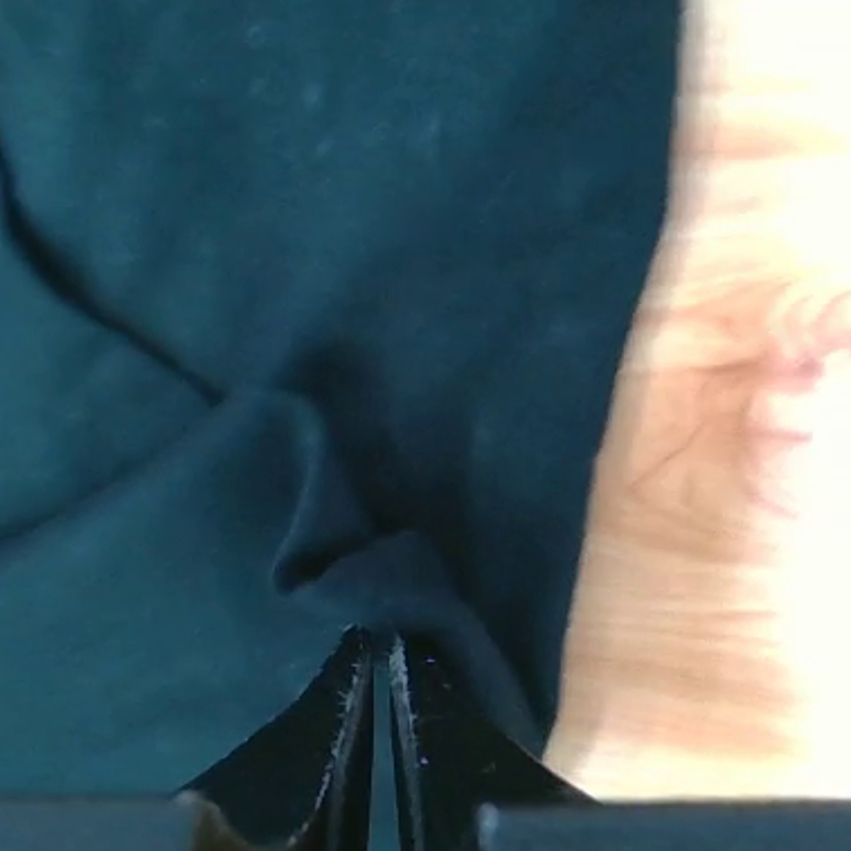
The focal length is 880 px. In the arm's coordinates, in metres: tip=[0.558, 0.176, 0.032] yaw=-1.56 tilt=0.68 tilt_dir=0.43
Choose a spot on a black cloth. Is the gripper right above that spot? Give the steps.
Black cloth: pixel (145, 338)
Going straight down, the gripper lands at: (389, 636)
Gap right in the picture ≈ -0.043 m
Gap up in the picture ≈ 0.051 m
Picture right, in the arm's axes = (cos(yaw), sin(yaw)) = (cos(-1.56), sin(-1.56)) = (0.011, -1.000)
Picture up, in the arm's axes = (-sin(yaw), cos(yaw)) = (1.000, 0.011)
Move = gap right × picture right + gap up × picture up = -0.043 × (0.011, -1.000) + 0.051 × (1.000, 0.011) = (0.051, 0.044) m
Goal = tip + move = (0.558, 0.176) + (0.051, 0.044) = (0.609, 0.220) m
Distance to move = √(0.051² + 0.044²) = 0.067 m
Lined up (within 0.02 m)? 0.067 ≥ 0.02, so no
